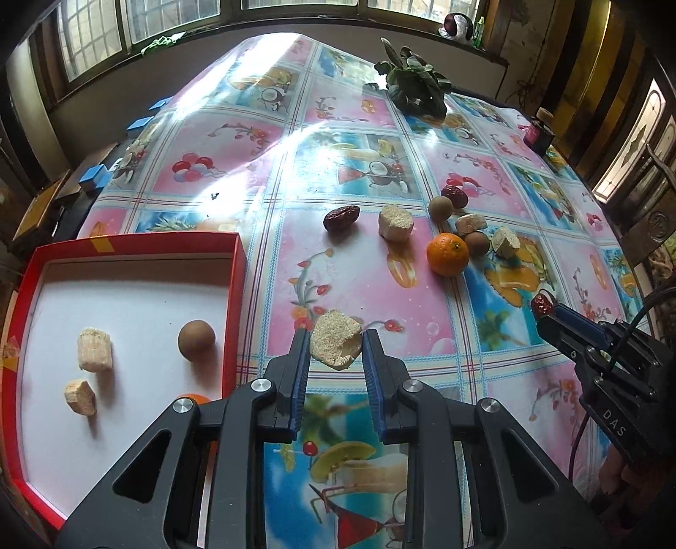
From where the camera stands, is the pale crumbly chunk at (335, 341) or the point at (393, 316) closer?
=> pale crumbly chunk at (335, 341)
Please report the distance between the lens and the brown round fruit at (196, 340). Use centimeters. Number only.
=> 13.3
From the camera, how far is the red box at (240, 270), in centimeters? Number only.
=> 16.8
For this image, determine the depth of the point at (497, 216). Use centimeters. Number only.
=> 23.7
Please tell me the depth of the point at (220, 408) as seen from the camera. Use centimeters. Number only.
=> 7.1
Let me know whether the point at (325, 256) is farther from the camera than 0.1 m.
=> yes
